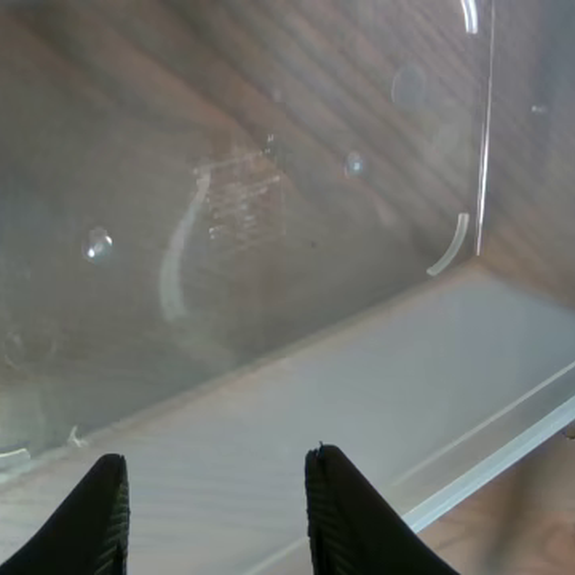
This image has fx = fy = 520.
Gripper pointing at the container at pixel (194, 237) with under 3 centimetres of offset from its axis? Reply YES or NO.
YES
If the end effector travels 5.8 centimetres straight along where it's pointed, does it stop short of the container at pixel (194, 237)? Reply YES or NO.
YES
